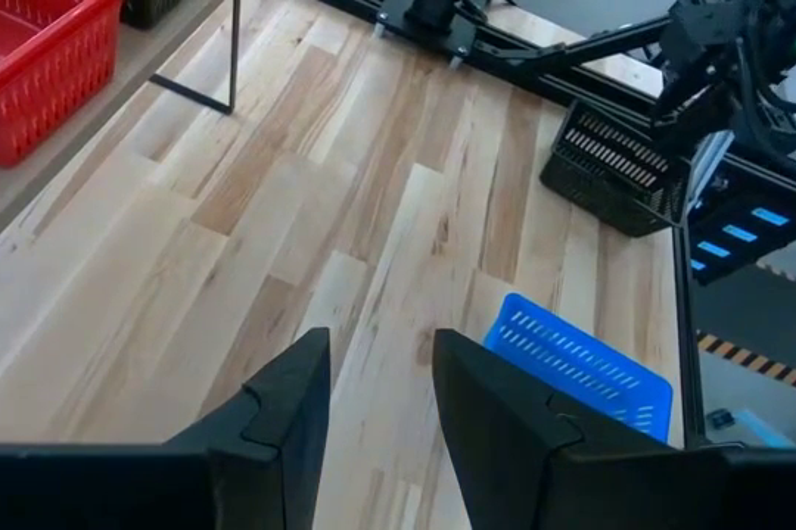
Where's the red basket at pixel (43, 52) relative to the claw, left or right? left
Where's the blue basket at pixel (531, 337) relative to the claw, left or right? right
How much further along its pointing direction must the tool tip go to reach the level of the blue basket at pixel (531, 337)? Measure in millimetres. 270
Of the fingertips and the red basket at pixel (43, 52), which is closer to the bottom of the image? the fingertips
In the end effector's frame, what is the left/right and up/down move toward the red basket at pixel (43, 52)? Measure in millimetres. 148 left / 75 up
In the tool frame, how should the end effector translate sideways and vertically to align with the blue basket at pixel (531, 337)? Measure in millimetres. 148 right / 140 down
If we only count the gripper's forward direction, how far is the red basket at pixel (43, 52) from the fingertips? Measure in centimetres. 13.7
